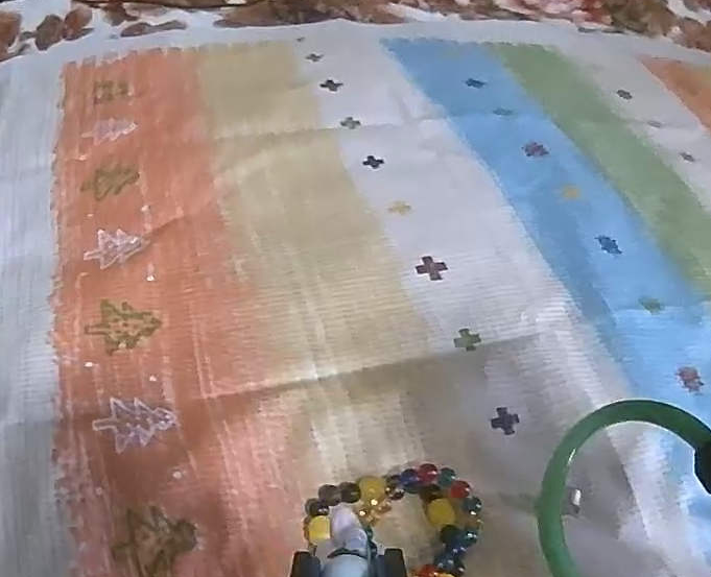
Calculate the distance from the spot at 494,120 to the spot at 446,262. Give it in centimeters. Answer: 20.2 centimeters
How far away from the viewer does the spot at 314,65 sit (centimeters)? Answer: 57.9 centimeters
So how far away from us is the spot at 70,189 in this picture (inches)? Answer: 16.8 inches
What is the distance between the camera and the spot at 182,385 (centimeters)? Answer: 32.6 centimeters
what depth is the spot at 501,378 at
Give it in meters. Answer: 0.351 meters
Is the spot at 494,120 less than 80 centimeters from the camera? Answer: Yes
